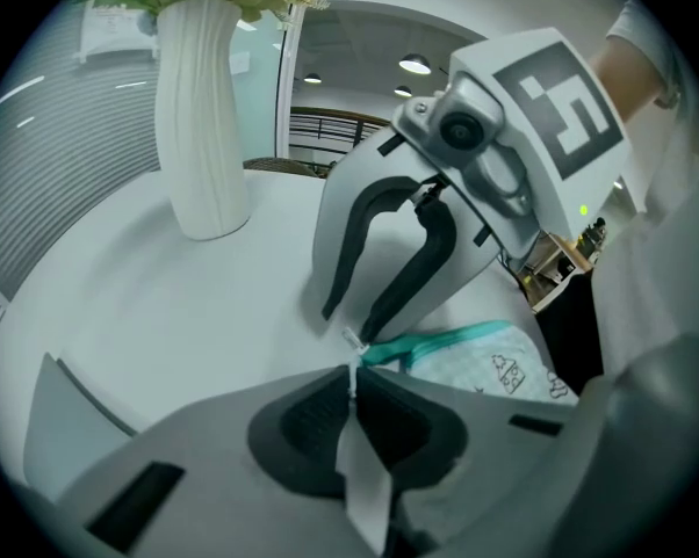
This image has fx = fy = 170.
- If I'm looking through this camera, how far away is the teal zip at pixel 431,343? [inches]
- 4.2 inches
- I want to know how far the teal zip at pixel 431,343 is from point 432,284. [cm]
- 4.1 centimetres
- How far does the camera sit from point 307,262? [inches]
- 6.5 inches
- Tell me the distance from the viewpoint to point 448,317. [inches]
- 5.9 inches
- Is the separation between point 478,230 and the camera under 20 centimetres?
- Yes
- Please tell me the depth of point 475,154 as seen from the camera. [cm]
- 7.0 centimetres
